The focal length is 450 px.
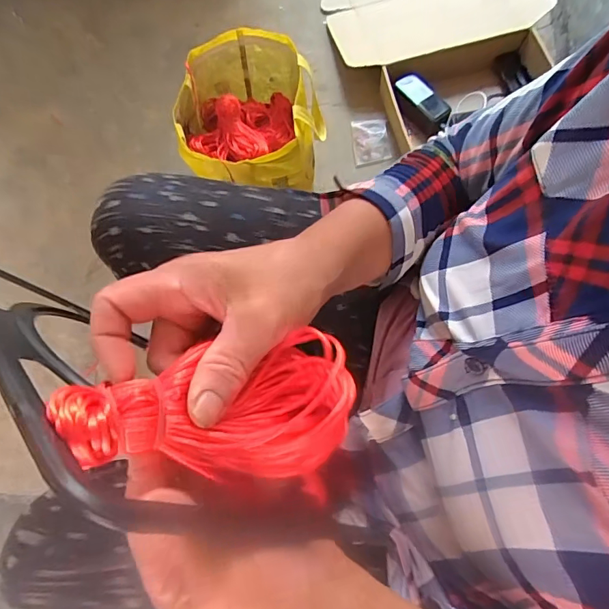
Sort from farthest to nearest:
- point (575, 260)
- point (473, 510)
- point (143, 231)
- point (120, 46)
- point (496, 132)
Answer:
point (120, 46) → point (143, 231) → point (496, 132) → point (473, 510) → point (575, 260)

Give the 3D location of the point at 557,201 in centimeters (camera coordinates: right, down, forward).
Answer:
(14.7, -6.0, 26.0)

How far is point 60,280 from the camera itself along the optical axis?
2.942ft

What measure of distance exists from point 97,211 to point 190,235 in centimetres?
11.2

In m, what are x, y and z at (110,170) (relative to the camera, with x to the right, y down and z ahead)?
(-0.402, -0.278, 0.923)

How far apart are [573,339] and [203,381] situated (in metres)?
0.181

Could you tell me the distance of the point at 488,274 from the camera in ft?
0.974

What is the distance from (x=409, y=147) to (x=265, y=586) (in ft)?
3.019

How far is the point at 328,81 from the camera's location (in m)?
1.008

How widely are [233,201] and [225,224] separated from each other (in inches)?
1.09

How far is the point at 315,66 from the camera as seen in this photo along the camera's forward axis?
101.1cm

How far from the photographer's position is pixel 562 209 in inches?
10.07

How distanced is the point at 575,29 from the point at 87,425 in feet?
3.642

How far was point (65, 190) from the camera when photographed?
3.029 ft

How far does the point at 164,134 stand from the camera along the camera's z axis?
929mm

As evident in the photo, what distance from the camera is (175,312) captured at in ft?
0.776

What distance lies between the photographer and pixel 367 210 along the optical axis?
31.6cm

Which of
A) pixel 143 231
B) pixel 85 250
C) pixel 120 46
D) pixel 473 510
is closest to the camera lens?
pixel 473 510

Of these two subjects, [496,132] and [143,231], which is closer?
[496,132]

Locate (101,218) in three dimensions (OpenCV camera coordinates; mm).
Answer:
(-217, -92, 475)

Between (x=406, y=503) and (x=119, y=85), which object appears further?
(x=119, y=85)

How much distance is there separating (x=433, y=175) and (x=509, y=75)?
2.552ft

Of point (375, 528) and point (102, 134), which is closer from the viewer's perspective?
point (375, 528)
